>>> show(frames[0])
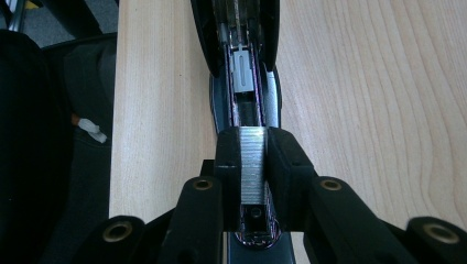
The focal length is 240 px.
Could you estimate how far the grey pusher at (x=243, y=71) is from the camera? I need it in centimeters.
15.0
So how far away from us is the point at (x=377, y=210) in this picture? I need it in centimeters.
16.1
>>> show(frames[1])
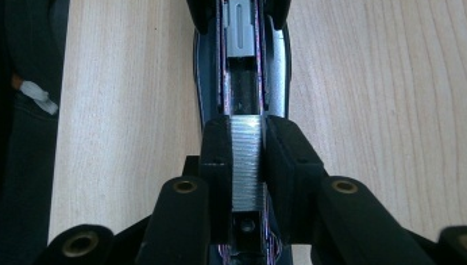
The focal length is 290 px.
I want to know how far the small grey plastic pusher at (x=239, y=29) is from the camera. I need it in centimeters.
12.8
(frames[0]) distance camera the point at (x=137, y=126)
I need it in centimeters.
19.3
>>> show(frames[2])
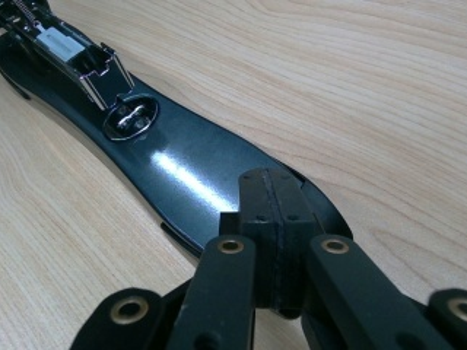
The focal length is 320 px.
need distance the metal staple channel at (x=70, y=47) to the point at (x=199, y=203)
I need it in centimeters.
8.4
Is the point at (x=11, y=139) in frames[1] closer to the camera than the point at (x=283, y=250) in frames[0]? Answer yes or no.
no
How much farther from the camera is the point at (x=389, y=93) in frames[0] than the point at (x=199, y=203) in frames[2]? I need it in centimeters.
5.9
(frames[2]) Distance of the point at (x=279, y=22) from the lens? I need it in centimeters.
19.4
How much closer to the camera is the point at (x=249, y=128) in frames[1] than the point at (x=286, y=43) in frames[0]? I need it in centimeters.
9.6
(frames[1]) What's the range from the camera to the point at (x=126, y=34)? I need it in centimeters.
17.7
